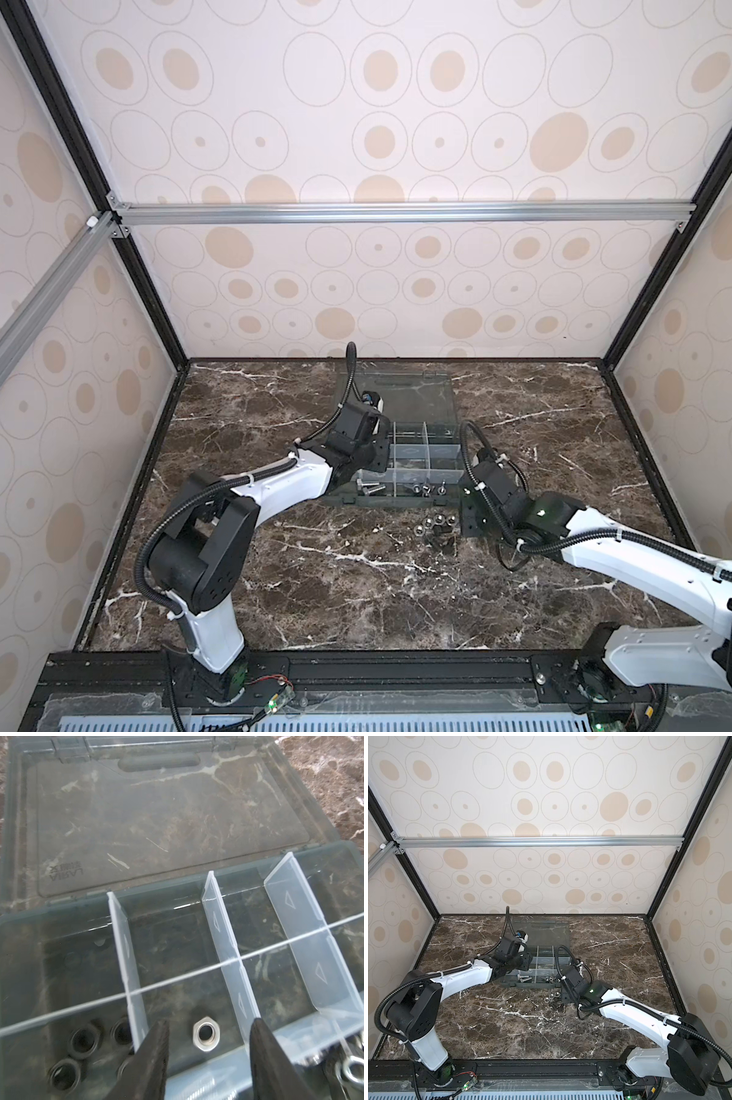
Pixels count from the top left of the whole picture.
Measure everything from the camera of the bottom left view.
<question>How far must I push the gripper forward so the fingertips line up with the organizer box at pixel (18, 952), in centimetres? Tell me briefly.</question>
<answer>6.1 cm or so.</answer>
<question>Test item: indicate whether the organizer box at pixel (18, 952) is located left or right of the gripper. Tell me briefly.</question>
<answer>Should be left.</answer>
